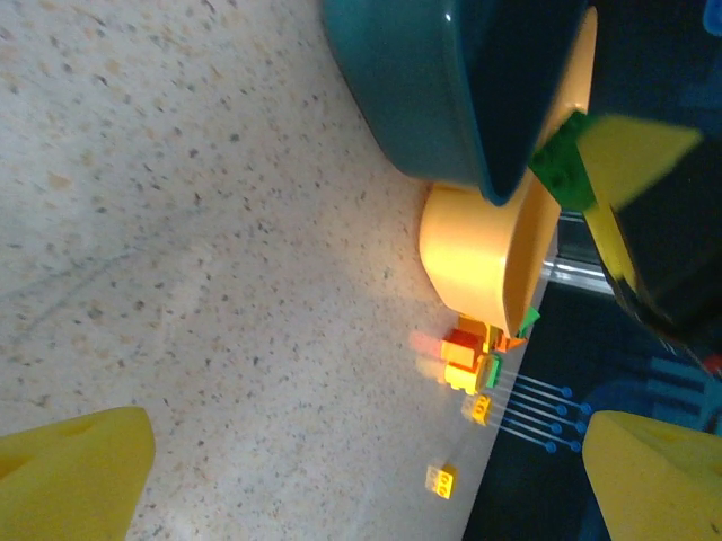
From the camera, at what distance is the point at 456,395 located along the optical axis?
1.645ft

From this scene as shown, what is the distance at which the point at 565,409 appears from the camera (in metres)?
0.838

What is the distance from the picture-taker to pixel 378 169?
0.819 feet

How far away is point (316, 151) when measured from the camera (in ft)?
0.658

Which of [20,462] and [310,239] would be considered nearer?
[20,462]

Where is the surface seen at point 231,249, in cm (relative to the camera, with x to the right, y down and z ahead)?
(-5.0, -0.8, 17.1)

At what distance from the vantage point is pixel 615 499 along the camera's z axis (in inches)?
3.26

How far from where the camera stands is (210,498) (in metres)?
0.192

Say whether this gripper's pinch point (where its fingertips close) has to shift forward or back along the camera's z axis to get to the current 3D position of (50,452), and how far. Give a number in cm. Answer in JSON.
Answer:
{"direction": "back", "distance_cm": 2.3}

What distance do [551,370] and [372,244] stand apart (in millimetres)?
759

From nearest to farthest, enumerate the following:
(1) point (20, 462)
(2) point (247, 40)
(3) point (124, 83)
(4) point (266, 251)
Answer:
(1) point (20, 462)
(3) point (124, 83)
(2) point (247, 40)
(4) point (266, 251)

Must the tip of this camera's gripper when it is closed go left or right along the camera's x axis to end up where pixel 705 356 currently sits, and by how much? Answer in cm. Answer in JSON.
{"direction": "right", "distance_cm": 11.8}

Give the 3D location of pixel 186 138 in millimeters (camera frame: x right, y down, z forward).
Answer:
(-57, -43, 144)

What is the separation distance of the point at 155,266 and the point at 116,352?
30 millimetres

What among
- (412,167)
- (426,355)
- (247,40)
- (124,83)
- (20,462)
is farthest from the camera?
(426,355)

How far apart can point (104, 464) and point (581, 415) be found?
0.911 m

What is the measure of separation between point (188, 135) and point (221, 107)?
0.055 ft

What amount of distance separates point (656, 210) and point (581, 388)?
0.813 meters

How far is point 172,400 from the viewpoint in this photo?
16.3 centimetres

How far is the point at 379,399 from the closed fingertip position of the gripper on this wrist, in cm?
23.8

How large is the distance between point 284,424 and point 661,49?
58.1cm

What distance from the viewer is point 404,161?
235 millimetres

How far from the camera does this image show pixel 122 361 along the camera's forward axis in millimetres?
142

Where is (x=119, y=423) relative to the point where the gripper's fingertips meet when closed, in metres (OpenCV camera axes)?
(-0.047, -0.005, -0.010)

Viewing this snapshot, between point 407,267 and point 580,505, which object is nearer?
point 407,267

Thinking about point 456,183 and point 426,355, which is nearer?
point 456,183

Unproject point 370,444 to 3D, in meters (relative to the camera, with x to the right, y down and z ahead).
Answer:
(0.007, 0.131, 0.327)
